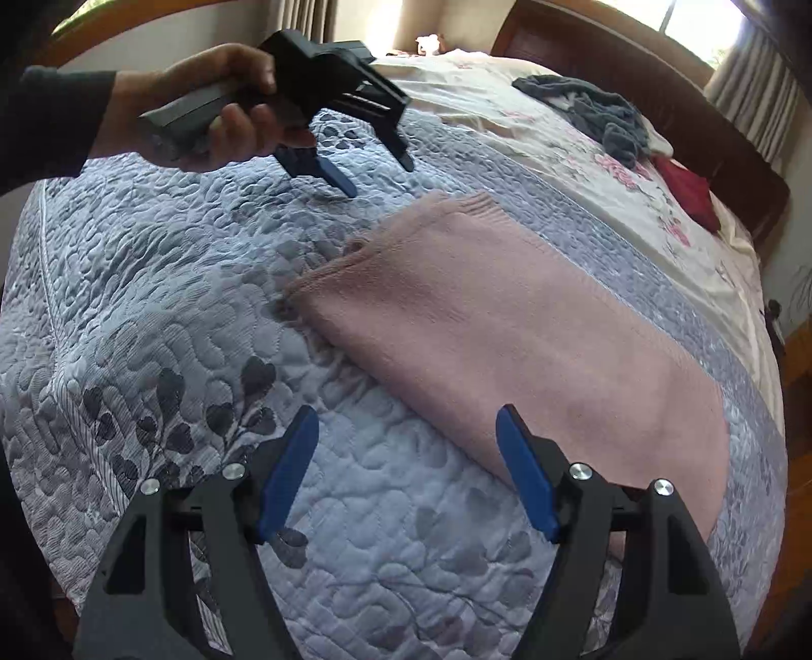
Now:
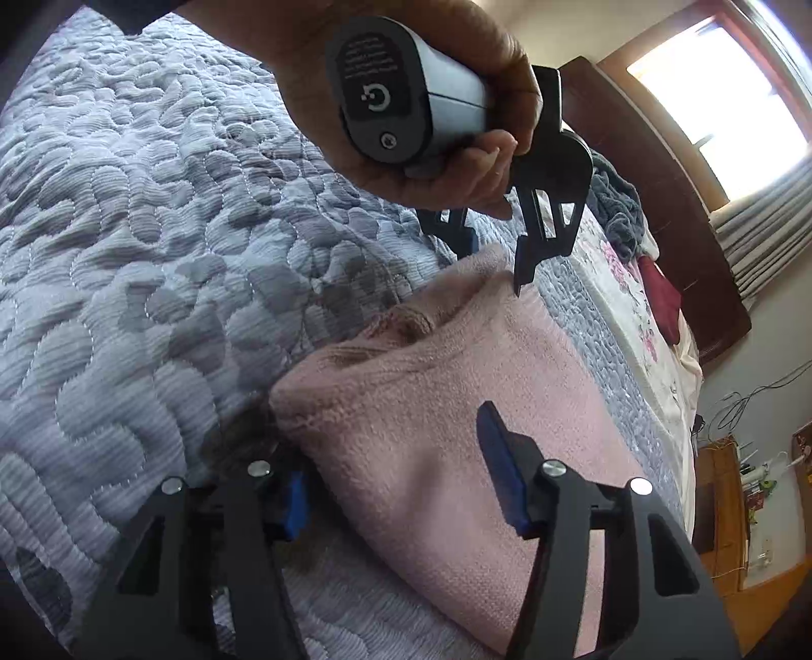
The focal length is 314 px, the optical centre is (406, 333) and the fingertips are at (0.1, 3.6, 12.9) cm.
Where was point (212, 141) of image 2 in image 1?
[239, 199]
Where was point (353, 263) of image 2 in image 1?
[329, 229]
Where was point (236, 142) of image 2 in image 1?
[253, 195]
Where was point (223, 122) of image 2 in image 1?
[241, 188]
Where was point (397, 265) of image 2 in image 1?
[360, 223]
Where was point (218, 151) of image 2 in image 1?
[245, 203]
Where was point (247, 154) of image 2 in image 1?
[261, 198]
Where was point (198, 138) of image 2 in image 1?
[232, 201]
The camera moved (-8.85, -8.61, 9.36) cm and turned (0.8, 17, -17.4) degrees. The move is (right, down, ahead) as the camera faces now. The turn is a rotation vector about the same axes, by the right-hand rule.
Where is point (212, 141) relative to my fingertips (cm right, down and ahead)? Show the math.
Same point in image 1: (239, 199)
Lens distortion: too large to triangulate
Depth: about 12.1 cm
Right of the camera: about -10.5 cm
Down from the camera: about -10.4 cm
Offset = (right, down, depth) - fingertips = (-10.5, -10.4, 12.1) - (0.1, 3.6, 12.9) = (-10.6, -14.0, -0.8) cm
Is that point where the fingertips would close? no
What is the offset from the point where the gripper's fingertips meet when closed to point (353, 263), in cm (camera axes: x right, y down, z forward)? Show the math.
Same point in image 1: (329, 229)
Lens distortion: small
Corrected for the turn = (329, 229) rotated by (-0.8, -17, 17.4) degrees = (262, 187)
Disparity in x = 262 - 353 = -91 px
Pixels from centre = 262 - 406 = -144 px
Depth = (focal length * move right - pixels from centre * move ahead) / disparity = (314 * (-8.85) - (-144) * 9.36) / (-91) = (-2778.9 - (-1347.84)) / (-91) = -1431.06 / (-91) = 15.7 cm
Right of the camera = (x - centre x) * depth / focal length = (353 - 406) * 15.7 / 314 = -2.6 cm
Down from the camera = (y - centre y) * depth / focal length = (263 - 333) * 15.7 / 314 = -3.5 cm
Offset = (right, down, depth) - fingertips = (-2.6, -3.5, 15.7) - (0.1, 3.6, 12.9) = (-2.7, -7.1, 2.8) cm
Is that point where the fingertips would close? no
